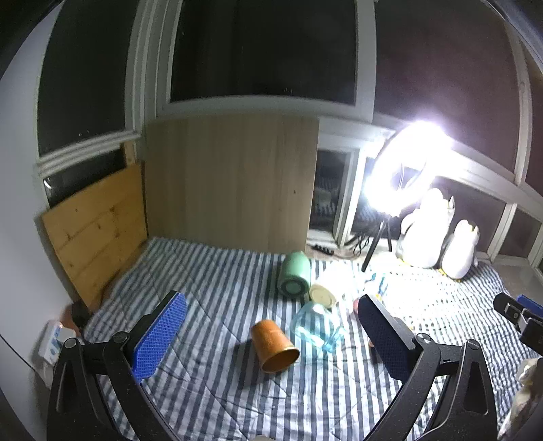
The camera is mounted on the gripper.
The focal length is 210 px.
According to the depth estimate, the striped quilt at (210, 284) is five hundred one millimetres from the camera.
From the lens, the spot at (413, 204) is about six hundred eight millimetres away.
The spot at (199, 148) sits five hundred fifty-six millimetres from the camera.
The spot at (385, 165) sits three hundred ninety-two millimetres from the camera.
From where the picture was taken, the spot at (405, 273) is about five hundred sixty-two millimetres away.
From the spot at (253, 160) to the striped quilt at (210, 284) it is three hundred forty-eight millimetres.
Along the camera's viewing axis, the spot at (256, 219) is six hundred one millimetres out.
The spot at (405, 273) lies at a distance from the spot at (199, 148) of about seven hundred forty-six millimetres.
